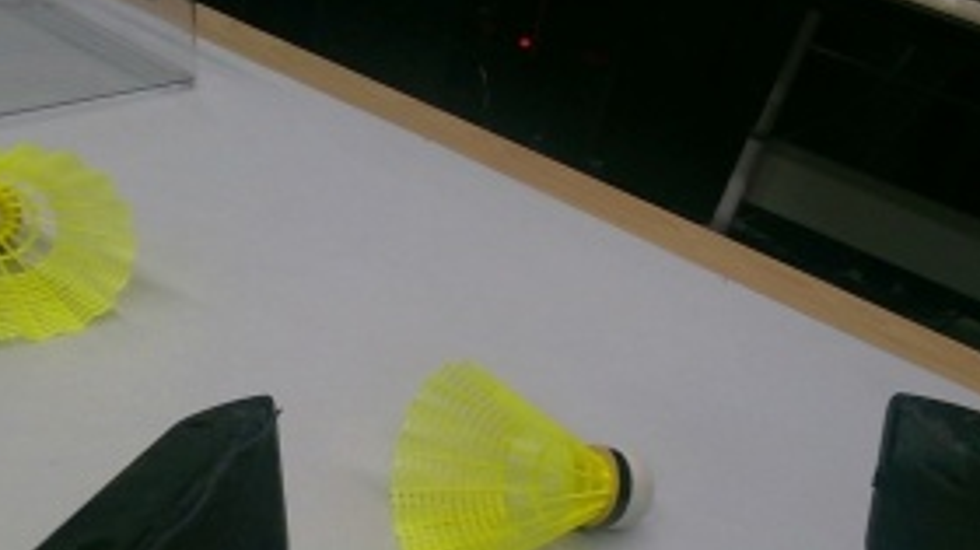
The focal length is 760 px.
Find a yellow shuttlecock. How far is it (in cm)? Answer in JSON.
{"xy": [22, 243], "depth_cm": 28.6}
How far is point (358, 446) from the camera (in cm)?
26.0
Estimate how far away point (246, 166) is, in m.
0.393
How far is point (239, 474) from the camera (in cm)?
7.9
